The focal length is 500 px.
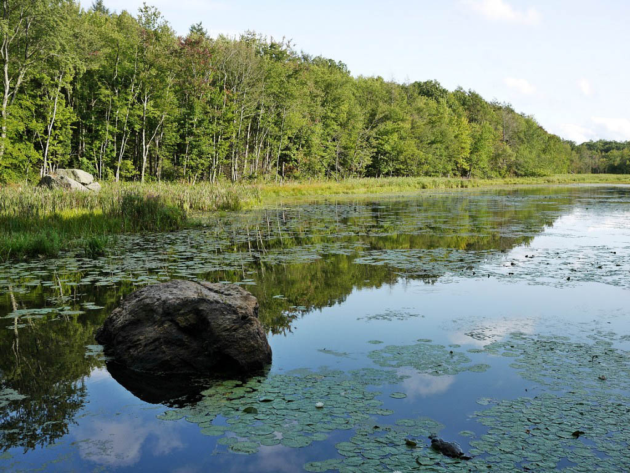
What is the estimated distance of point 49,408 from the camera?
13.9 feet

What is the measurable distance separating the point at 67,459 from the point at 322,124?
52904 mm

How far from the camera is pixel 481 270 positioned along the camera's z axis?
10016 millimetres

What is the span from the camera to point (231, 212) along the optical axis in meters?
23.6

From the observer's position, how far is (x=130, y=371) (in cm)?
518

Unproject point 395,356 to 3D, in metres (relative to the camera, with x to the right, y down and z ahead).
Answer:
(0.88, 1.30, 5.39)

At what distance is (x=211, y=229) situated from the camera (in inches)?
655

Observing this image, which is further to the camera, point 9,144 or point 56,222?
point 9,144

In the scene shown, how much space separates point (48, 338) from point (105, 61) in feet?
114

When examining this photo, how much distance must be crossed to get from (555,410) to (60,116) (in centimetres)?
3572

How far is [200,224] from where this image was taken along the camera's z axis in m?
17.6

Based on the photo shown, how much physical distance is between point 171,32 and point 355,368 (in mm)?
36358

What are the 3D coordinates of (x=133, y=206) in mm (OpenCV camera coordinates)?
(-5913, -970, 16188)

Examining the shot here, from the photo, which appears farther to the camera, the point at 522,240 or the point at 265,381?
the point at 522,240

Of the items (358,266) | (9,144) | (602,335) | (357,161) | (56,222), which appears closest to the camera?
(602,335)

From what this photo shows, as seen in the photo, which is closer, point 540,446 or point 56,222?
point 540,446

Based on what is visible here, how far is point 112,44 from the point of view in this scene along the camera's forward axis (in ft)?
118

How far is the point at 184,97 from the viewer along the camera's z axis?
137 ft

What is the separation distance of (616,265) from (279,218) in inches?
525

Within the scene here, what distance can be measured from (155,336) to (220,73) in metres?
37.5

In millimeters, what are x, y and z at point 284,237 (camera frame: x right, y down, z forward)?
(-915, 28, 14961)

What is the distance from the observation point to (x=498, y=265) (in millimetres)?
10430

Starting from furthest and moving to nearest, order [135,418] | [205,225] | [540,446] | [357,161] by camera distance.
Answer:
[357,161], [205,225], [135,418], [540,446]
